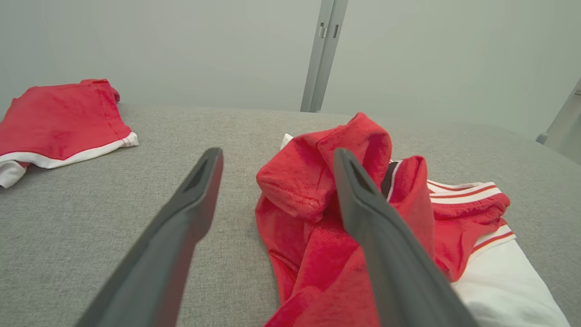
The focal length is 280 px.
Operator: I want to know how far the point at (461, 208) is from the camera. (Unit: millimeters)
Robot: About 275 mm
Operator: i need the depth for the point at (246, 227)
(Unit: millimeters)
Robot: About 255 mm
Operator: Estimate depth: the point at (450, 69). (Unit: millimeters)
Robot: About 757 mm
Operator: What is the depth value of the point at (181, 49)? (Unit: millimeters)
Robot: About 613 mm
